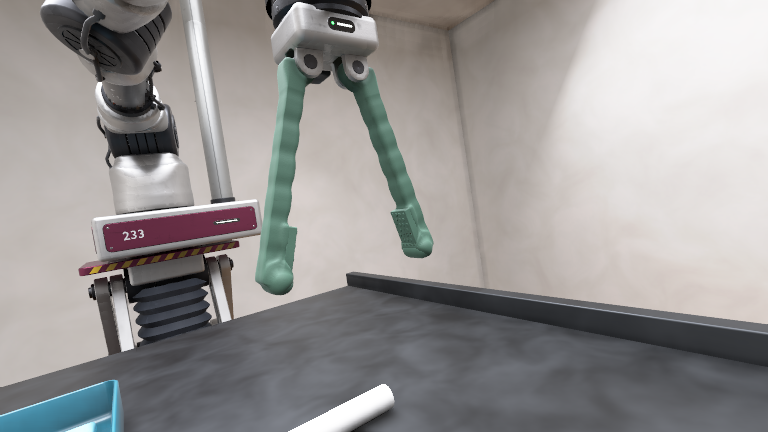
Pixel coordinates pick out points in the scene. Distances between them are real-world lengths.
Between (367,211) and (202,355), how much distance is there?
2326mm

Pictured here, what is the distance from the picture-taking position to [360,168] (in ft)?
9.057

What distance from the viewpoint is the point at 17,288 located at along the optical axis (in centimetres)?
165.9

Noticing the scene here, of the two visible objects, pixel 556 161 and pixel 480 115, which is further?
pixel 480 115

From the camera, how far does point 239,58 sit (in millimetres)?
2291

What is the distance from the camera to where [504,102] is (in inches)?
119.72

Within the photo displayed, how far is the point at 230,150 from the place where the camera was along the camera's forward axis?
7.307 feet

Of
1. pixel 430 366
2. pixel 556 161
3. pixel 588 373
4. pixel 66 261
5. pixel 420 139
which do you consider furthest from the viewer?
pixel 420 139

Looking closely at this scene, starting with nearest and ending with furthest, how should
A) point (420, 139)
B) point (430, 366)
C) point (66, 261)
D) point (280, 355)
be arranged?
point (430, 366)
point (280, 355)
point (66, 261)
point (420, 139)

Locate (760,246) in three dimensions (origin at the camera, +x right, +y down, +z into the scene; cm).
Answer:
(199.1, 16.1, 193.8)

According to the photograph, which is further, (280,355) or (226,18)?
(226,18)

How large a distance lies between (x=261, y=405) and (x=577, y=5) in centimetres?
304.5

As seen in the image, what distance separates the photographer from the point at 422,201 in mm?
3100

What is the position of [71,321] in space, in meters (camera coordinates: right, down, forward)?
(-1.501, 0.507, 1.760)

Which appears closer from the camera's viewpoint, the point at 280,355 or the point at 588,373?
the point at 588,373

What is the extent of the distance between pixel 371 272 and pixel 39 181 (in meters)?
1.938

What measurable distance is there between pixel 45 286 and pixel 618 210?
326.8 centimetres

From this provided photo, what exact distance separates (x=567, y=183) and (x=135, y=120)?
2742mm

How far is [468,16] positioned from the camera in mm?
3189

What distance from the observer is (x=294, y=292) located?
94.77 inches

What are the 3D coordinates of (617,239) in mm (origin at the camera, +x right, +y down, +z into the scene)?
(1590, 160, 2494)

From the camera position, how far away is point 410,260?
2.988 metres

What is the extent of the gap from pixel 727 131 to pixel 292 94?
8.597ft
